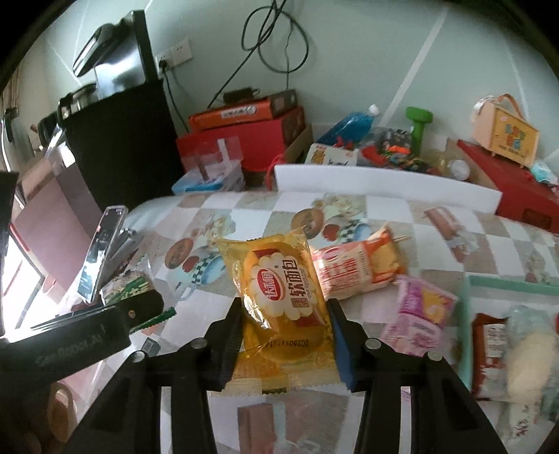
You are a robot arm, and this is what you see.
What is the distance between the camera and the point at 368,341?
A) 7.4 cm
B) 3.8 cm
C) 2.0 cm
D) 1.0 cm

A)

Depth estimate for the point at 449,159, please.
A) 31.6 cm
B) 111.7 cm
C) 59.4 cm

A)

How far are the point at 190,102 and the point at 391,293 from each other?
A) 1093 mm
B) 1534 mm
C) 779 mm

C)

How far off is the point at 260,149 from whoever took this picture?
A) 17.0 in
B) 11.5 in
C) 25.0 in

A)

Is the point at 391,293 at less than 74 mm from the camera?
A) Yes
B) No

B)

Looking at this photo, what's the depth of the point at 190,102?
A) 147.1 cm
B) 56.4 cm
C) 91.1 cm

B)

